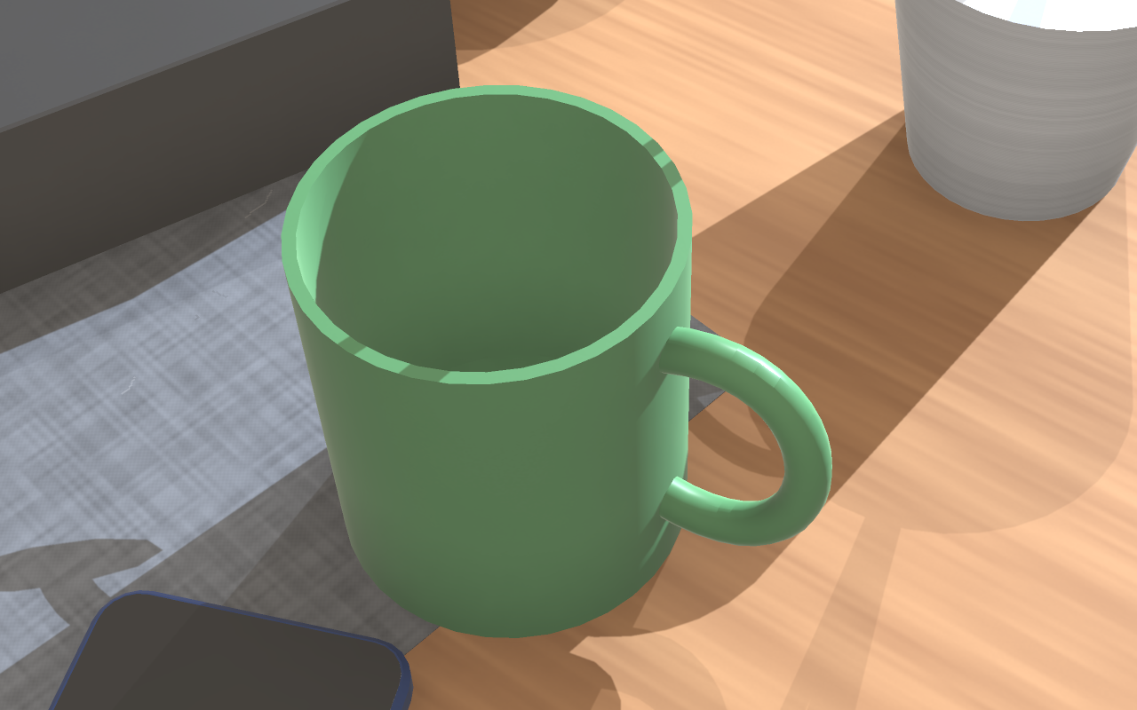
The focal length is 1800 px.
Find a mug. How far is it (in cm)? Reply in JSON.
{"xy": [513, 282], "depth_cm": 43.8}
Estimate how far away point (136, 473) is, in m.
0.445
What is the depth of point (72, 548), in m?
0.432
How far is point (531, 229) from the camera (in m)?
0.423
